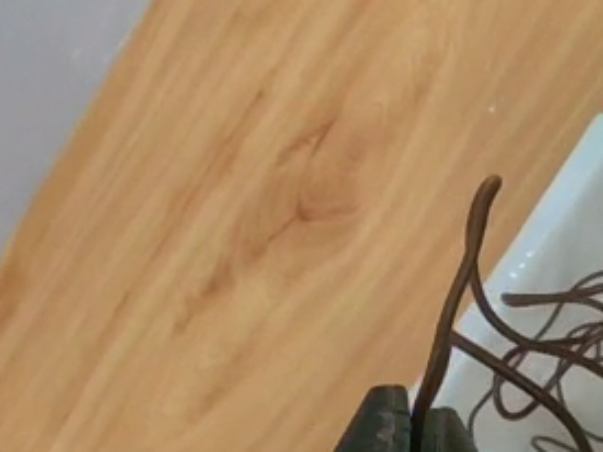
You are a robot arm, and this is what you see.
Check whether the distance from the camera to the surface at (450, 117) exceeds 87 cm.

no

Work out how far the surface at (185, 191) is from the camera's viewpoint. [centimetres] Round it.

It's about 48 cm away.

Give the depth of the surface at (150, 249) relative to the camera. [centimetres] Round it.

Roughly 49 cm from the viewpoint.

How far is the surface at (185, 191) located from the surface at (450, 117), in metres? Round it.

Approximately 0.15 m.

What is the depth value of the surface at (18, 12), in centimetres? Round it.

48 cm or so.

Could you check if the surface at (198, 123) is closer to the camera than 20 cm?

no

